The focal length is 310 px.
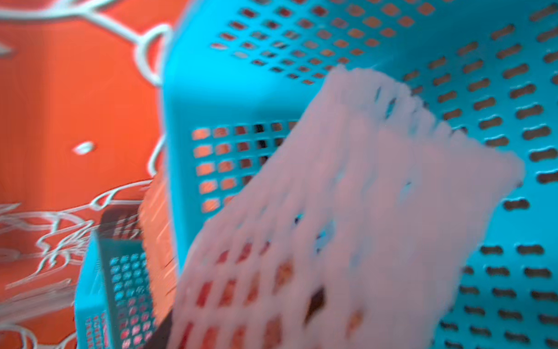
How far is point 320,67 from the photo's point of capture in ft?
0.626

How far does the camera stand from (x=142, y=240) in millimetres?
465

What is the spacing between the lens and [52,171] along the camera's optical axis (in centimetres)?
32.6

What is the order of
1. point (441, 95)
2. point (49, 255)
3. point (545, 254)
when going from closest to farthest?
point (545, 254), point (441, 95), point (49, 255)

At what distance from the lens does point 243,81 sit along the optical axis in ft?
0.650

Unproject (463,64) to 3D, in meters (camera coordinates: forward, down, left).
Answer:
(0.149, -0.052, -0.093)

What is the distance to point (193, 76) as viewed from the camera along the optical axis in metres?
0.186

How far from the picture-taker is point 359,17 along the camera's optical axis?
147mm

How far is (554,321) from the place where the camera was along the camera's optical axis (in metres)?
0.138

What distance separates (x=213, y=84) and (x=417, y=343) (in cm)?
16.9

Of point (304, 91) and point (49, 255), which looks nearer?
point (304, 91)

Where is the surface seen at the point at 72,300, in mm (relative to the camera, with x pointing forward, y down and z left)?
(775, 276, 494)

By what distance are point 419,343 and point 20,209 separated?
0.453 meters

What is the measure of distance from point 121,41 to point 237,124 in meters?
0.099

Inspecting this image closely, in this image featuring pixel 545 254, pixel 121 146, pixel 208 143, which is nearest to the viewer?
pixel 545 254

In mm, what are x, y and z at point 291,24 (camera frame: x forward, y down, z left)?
(150, -72, -7)

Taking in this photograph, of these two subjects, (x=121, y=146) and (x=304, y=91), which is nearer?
(x=304, y=91)

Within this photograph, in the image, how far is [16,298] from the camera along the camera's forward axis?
690 millimetres

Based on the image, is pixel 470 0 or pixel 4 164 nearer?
pixel 470 0

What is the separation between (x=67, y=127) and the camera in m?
0.270

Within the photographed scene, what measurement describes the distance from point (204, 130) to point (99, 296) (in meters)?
0.627

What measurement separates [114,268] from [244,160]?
313mm

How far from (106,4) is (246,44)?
94mm
